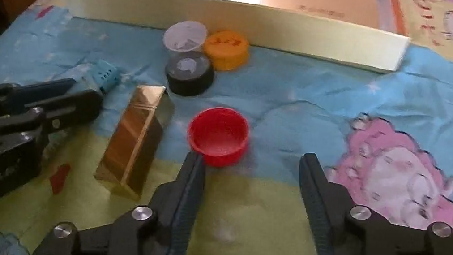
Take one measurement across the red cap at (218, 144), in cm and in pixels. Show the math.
Physical size ≈ 3.0 cm
Edges: (218, 106), (218, 167)
Apparent size = 167 - 106 = 61 px
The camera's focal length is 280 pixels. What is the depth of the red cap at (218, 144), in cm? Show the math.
Distance from the camera = focal length · physical size / apparent size = 280 · 3.0 / 61 = 13.8 cm
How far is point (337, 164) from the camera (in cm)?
13.2
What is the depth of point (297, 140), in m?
0.142
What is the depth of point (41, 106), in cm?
11.3
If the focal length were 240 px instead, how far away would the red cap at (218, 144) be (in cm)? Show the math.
Distance from the camera = focal length · physical size / apparent size = 240 · 3.0 / 61 = 11.8 cm
